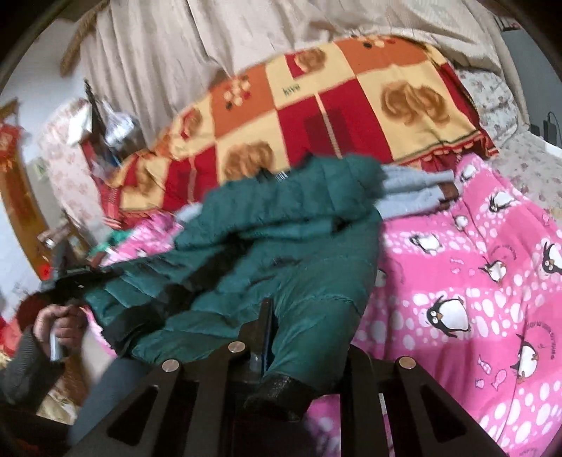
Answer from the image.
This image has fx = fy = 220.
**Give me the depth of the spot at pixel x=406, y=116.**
Somewhere near 395 mm.

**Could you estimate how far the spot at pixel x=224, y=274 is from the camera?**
Approximately 303 mm.

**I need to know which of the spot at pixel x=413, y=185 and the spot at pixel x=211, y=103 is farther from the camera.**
That would be the spot at pixel x=211, y=103.

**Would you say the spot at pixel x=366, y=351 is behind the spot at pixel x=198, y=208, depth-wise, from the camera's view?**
Nope

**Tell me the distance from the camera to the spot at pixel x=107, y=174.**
I'd say 914 mm.

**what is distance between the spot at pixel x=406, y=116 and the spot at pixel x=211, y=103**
About 689 mm.

